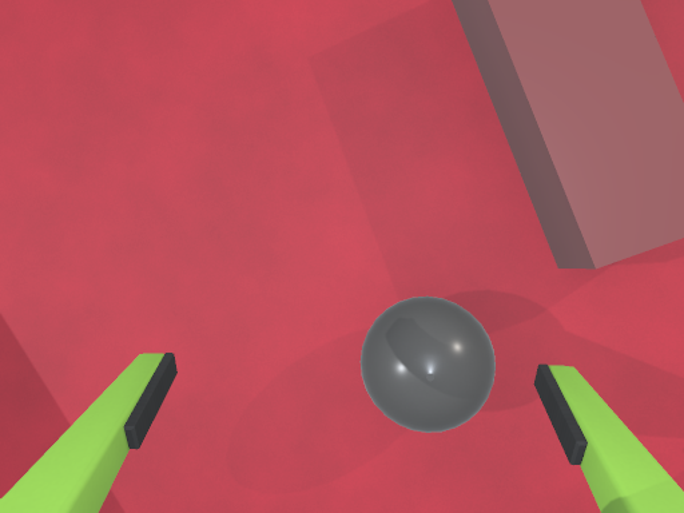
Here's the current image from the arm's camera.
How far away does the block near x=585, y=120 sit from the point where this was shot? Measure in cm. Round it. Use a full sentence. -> The estimated depth of the block near x=585, y=120 from the camera is 16 cm.
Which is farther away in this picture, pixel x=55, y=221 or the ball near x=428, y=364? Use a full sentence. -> Seen from the camera, of pixel x=55, y=221 and the ball near x=428, y=364 the further one is pixel x=55, y=221.
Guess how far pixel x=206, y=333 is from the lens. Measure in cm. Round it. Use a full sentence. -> Relative to the camera, pixel x=206, y=333 sits at a depth of 21 cm.
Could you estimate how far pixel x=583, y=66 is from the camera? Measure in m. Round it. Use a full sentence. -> From where the picture was taken, pixel x=583, y=66 is about 0.16 m away.
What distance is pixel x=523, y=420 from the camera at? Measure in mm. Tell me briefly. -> The camera sees pixel x=523, y=420 at a depth of 195 mm.
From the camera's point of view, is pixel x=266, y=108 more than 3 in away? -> yes
